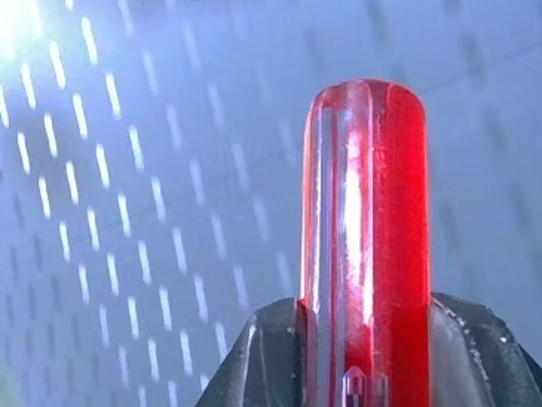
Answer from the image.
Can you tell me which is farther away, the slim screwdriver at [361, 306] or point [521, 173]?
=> point [521, 173]
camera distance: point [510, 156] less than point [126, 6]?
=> yes
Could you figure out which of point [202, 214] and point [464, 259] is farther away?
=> point [202, 214]
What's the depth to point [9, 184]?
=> 12.4 in
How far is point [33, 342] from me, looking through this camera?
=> 13.6 in
